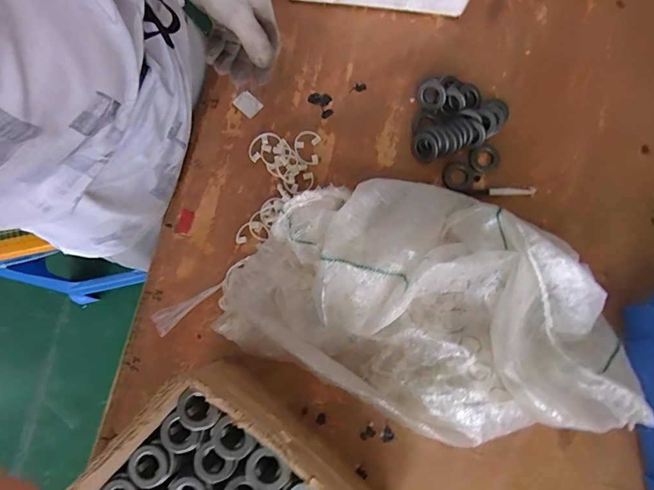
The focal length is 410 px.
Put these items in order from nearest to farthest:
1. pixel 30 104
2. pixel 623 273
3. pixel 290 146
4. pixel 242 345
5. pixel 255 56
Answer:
pixel 30 104 < pixel 255 56 < pixel 242 345 < pixel 290 146 < pixel 623 273

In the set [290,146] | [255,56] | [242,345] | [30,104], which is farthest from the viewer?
[290,146]

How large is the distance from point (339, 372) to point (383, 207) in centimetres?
21.5

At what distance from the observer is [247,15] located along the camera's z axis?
421 mm

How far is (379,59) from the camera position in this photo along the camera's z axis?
668 mm

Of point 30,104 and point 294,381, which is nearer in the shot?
point 30,104

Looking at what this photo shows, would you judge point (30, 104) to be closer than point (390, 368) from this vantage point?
Yes

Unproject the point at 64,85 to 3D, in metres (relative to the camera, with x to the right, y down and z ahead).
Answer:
(-0.206, -0.125, 0.313)

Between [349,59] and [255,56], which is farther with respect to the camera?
[349,59]

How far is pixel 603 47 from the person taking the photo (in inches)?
26.35

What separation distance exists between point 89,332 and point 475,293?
1211mm

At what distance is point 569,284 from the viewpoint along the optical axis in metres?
0.510

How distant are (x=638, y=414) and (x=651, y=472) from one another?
102 mm

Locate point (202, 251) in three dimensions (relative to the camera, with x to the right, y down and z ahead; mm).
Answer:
(-181, 9, 588)

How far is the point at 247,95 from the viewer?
0.633 m

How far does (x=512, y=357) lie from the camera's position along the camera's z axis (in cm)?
48.3

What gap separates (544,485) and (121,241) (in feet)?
2.113

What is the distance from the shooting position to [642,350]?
0.541 m

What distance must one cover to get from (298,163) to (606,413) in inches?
20.26

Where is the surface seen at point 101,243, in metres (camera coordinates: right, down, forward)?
(-0.289, -0.002, 0.513)

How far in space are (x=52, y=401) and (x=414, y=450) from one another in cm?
119.1

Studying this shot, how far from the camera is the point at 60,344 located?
50.14 inches

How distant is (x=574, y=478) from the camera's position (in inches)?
21.57
